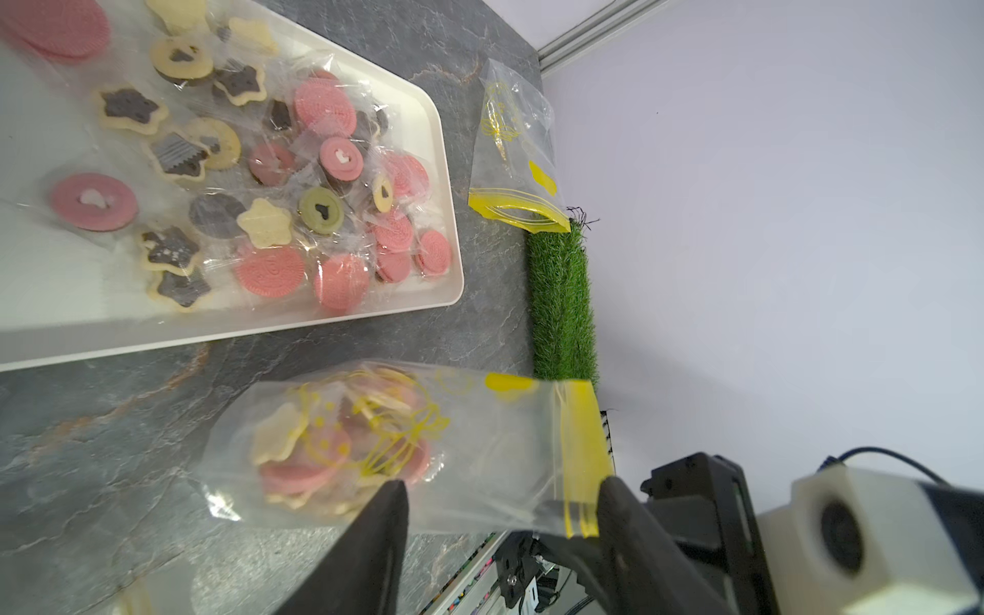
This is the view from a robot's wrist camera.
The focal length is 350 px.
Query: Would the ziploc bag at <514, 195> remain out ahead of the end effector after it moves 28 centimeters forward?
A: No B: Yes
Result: B
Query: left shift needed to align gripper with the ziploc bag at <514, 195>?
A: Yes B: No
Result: B
